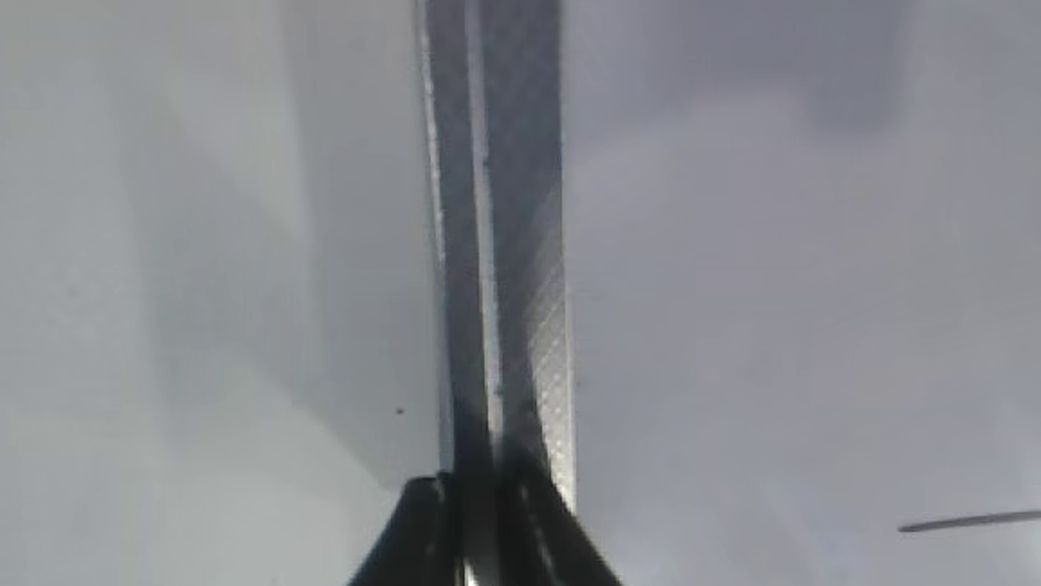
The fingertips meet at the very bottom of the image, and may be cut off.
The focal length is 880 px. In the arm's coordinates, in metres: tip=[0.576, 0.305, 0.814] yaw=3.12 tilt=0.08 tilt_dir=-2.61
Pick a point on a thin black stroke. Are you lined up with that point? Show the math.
Thin black stroke: at (1014, 514)
Spot straight below the gripper: (471, 477)
Error right in the image: about 0.093 m
Error up in the image: about -0.010 m
Image right, in the arm's axes = (cos(yaw), sin(yaw)) = (cos(3.12), sin(3.12)) = (-1.000, 0.022)
Image up, in the arm's axes = (-sin(yaw), cos(yaw)) = (-0.022, -1.000)
Move = error right * image right + error up * image up = 0.093 * (-1.000, 0.022) + (-0.010) * (-0.022, -1.000) = (-0.093, 0.012) m
Target = tip + move = (0.576, 0.305) + (-0.093, 0.012) = (0.483, 0.317) m
Length of the move = sqrt((-0.093)^2 + 0.012^2) = 0.094 m
Lined up (within 0.02 m)? 0.094 >= 0.02, so no
